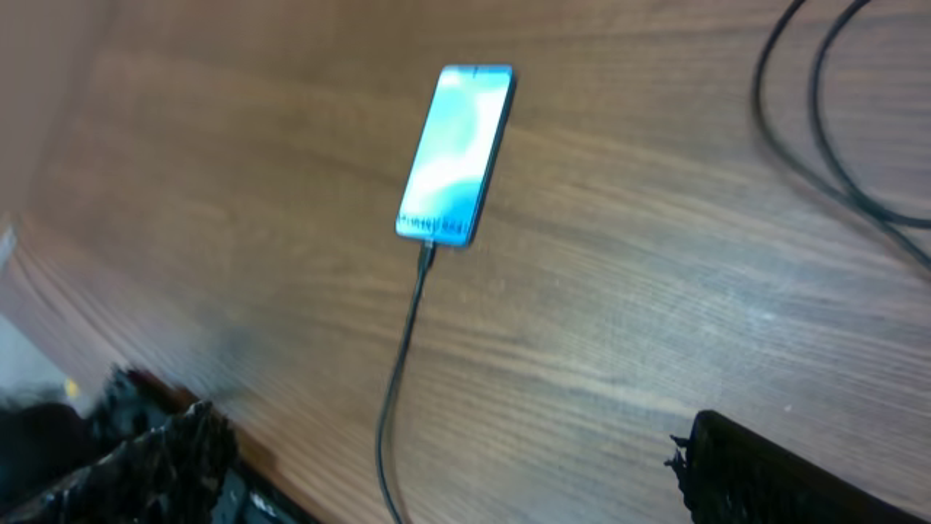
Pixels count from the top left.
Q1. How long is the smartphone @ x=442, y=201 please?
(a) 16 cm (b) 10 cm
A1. (a) 16 cm

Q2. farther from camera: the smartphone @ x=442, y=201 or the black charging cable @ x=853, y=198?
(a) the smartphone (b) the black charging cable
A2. (a) the smartphone

